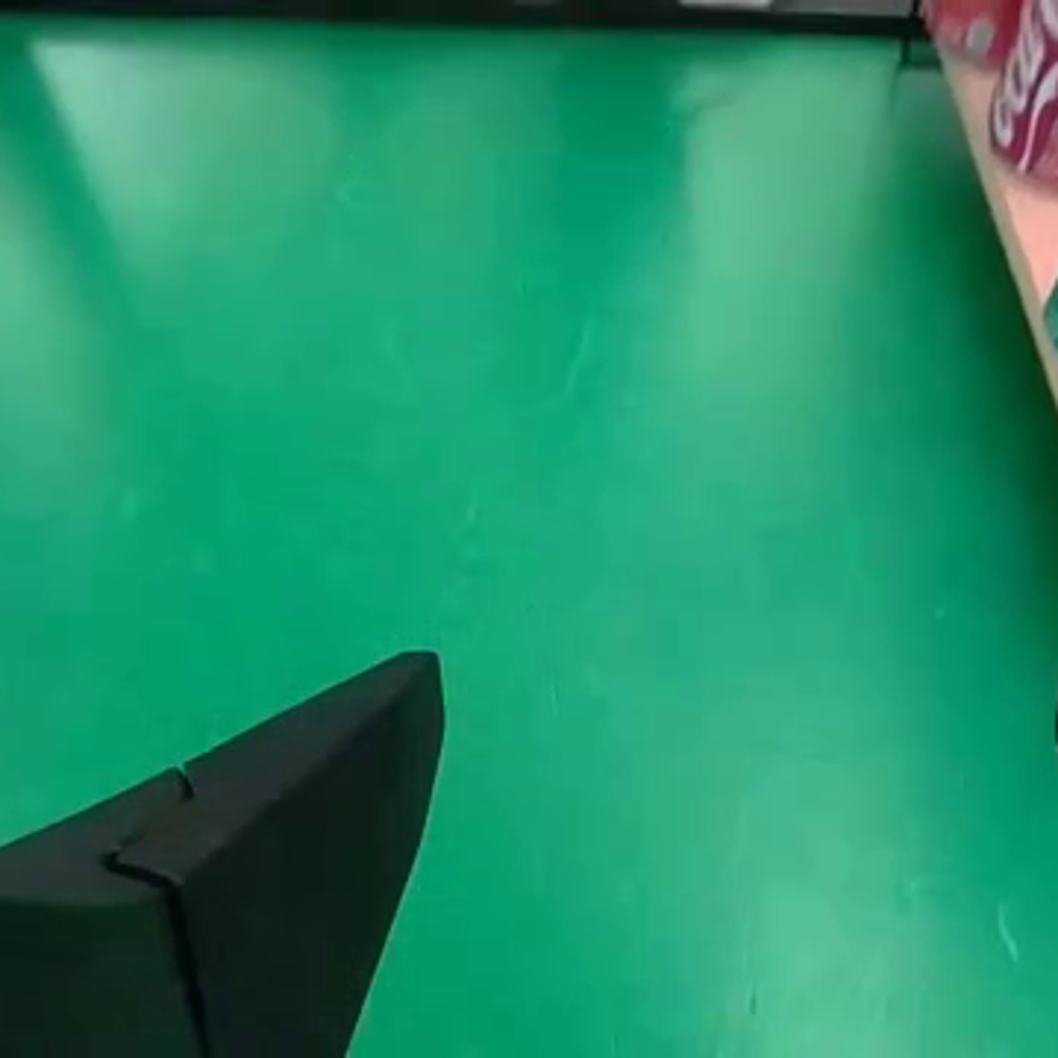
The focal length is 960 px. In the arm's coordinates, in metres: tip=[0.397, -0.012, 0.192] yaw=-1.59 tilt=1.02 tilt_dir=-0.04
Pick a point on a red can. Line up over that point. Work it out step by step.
Red can: at (1050, 86)
Going straight down, the gripper lands at: (678, 1030)
Error right in the image: about 0.144 m
Error up in the image: about 0.318 m
Image right, in the arm's axes = (cos(yaw), sin(yaw)) = (cos(-1.59), sin(-1.59)) = (-0.019, -1.000)
Image up, in the arm's axes = (-sin(yaw), cos(yaw)) = (1.000, -0.019)
Move = error right * image right + error up * image up = 0.144 * (-0.019, -1.000) + 0.318 * (1.000, -0.019) = (0.315, -0.150) m
New position = tip + move = (0.397, -0.012) + (0.315, -0.150) = (0.712, -0.162) m
Distance to move = sqrt(0.315^2 + (-0.150)^2) = 0.349 m
Lined up to begin with (within 0.02 m)? 0.349 >= 0.02, so no
